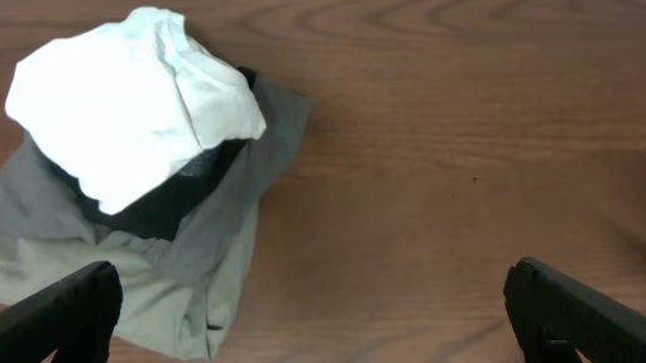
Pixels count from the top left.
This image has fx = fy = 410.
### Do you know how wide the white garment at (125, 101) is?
Around 17.7cm

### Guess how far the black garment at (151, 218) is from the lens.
Around 38.4cm

